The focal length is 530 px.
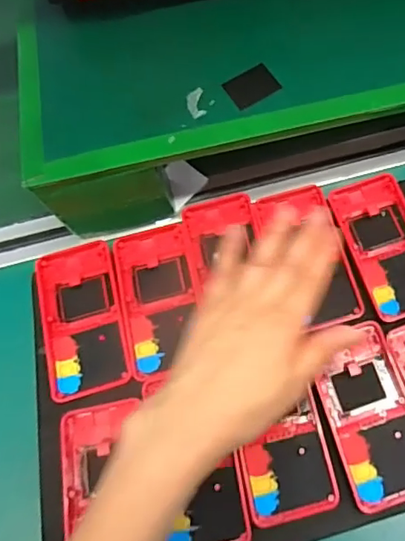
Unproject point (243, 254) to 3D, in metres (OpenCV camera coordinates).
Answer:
(0.030, -0.012, 0.378)

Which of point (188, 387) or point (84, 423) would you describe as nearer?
point (188, 387)

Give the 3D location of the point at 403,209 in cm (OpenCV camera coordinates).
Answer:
(17.5, -5.3, 43.8)

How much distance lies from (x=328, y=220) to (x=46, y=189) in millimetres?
209

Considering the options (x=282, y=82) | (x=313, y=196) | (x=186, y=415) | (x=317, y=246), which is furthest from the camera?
(x=313, y=196)

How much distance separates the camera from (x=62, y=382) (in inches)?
17.32

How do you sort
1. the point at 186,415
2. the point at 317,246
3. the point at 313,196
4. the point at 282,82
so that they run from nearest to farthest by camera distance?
the point at 186,415 → the point at 317,246 → the point at 282,82 → the point at 313,196

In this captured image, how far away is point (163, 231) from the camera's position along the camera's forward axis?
46.4 cm

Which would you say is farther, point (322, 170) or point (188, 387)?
point (322, 170)

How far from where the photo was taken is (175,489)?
316 mm

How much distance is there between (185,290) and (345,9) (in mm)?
276

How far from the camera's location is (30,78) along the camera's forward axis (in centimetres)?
43.7

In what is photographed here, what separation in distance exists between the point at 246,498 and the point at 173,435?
0.330 feet

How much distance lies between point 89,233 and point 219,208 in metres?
0.119

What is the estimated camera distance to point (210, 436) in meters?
0.323

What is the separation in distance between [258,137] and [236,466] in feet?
0.787

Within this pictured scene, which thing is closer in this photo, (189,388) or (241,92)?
(189,388)

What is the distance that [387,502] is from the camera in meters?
0.371

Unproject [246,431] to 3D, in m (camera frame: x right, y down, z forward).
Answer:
(0.028, 0.095, 0.327)

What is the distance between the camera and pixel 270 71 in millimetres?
403

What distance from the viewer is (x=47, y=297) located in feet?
1.515

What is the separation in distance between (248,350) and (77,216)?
0.667 ft

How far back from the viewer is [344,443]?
38.5 centimetres
